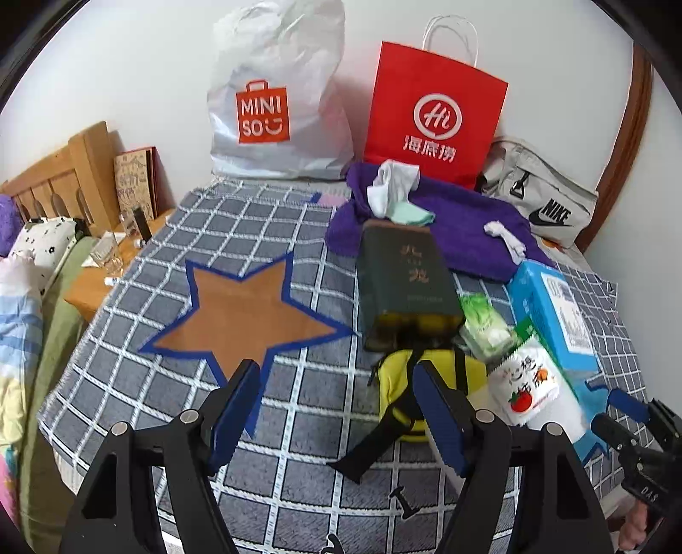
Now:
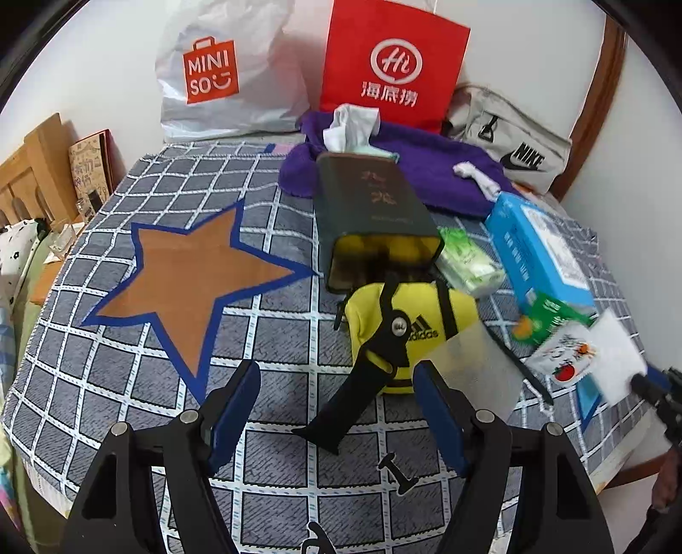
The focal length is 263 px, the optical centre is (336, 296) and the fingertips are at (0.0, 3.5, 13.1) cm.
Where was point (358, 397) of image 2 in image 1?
[380, 439]
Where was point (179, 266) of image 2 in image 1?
[233, 311]
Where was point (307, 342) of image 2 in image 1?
[344, 393]
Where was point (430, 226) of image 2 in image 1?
[456, 303]
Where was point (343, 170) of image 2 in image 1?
[385, 243]
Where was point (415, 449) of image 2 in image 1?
[420, 485]
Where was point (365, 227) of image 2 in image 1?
[402, 306]
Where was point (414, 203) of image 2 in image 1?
[444, 277]
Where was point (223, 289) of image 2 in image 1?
[274, 339]
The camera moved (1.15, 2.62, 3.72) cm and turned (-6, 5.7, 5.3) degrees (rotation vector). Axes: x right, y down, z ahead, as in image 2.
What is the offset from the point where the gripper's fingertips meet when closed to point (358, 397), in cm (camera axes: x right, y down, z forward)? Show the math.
In image 1: (380, 439)
Lens distortion: too large to triangulate
Depth by eye ≈ 13.4 cm
Right of the camera ≈ 1.2 cm
Down from the camera ≈ 5.5 cm
From the fingertips = (right, down, depth) − fingertips = (1.2, 5.5, 13.4) − (0.0, 3.5, 13.1) = (1.2, 2.0, 0.3) cm
Between the fingers? no
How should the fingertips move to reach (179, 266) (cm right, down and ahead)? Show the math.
In image 1: (233, 311)
Lens distortion: too large to triangulate
Depth by eye ≈ 19.1 cm
Right of the camera ≈ -13.3 cm
Down from the camera ≈ -2.5 cm
From the fingertips = (right, down, depth) − fingertips = (-13.3, -2.5, 19.1) − (0.0, 3.5, 13.1) = (-13.3, -6.0, 6.0) cm
Between the fingers? no
